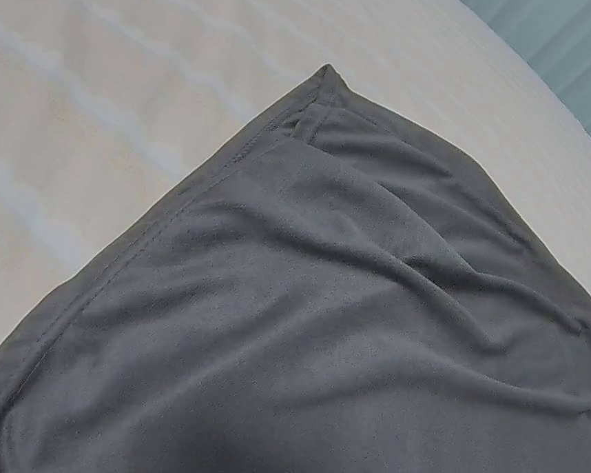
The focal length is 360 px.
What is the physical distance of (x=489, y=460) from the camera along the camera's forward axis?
177mm

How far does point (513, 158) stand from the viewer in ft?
1.510

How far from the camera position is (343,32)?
0.419 m

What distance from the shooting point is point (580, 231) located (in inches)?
18.43

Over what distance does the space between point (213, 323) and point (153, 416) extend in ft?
0.164

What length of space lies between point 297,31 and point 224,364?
351 mm

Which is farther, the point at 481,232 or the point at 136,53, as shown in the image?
the point at 481,232

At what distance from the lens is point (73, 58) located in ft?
0.751

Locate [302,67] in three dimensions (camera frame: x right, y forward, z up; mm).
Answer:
(5, 329, 155)

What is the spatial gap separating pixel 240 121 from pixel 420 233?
147mm

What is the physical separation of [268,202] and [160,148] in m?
0.073

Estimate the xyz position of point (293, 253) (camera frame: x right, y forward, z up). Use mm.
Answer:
(-1, 200, -9)

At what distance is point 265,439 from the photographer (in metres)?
0.138

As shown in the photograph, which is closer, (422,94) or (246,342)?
(246,342)

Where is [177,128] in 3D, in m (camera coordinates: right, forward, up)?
(-0.073, 0.226, 0.070)

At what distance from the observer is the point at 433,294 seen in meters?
0.225

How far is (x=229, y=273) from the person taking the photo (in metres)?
0.178

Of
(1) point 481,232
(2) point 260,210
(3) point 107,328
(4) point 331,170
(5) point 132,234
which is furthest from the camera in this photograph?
(1) point 481,232

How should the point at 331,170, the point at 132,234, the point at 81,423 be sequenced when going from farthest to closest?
the point at 331,170 → the point at 132,234 → the point at 81,423

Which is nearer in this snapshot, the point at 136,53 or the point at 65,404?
the point at 65,404

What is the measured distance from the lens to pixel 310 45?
1.188ft

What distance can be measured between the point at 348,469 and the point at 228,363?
0.255 feet

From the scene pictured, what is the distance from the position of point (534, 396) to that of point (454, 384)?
0.298 feet
